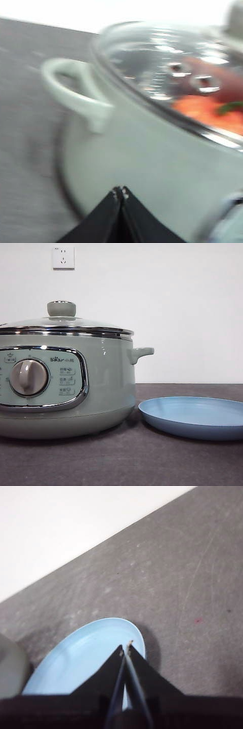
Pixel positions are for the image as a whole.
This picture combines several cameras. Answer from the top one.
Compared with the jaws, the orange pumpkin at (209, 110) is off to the right.
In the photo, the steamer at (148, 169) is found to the right of the gripper.
